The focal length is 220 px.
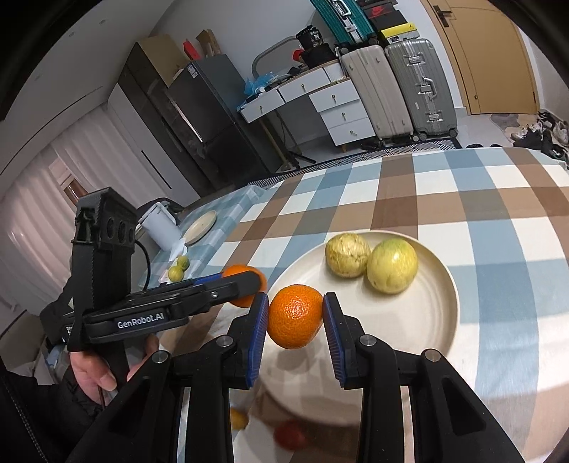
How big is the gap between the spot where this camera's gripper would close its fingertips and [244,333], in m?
0.05

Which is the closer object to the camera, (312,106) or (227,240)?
(227,240)

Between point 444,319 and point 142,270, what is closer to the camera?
point 444,319

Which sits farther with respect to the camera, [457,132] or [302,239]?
[457,132]

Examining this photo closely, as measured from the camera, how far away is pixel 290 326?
0.11m

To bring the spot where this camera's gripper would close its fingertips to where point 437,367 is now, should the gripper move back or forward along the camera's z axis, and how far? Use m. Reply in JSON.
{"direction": "back", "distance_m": 0.073}

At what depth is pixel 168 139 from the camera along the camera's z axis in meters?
2.18

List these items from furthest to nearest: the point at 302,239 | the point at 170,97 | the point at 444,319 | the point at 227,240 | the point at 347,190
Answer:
the point at 170,97, the point at 227,240, the point at 347,190, the point at 302,239, the point at 444,319

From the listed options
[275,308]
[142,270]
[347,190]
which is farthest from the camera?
[142,270]

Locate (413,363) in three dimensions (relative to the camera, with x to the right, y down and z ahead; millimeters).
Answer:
(45, 44, 65)

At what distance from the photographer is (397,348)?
6.10 inches

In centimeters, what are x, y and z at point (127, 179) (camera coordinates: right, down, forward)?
(-244.4, -98.9, 239.4)

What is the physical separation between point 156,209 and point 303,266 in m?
0.98

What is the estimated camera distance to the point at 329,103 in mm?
1334

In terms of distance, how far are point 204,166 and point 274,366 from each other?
2650 mm

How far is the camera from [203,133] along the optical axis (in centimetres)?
189.0

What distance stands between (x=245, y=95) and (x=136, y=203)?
216.9cm

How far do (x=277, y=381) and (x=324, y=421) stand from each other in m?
0.06

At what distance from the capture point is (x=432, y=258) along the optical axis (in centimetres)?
17.2

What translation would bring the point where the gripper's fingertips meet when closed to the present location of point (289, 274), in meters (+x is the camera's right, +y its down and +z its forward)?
(-0.007, -0.004, 0.129)

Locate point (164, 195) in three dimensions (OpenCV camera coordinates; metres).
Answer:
(-2.041, -0.801, 2.921)

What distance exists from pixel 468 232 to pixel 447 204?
0.06 metres

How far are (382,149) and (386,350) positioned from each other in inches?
65.19

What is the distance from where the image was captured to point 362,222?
0.30 meters

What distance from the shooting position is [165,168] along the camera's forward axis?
8.547ft

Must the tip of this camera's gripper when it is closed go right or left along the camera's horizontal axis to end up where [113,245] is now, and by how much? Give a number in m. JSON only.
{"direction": "left", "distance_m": 0.138}

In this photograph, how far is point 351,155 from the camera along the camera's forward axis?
156.1 cm
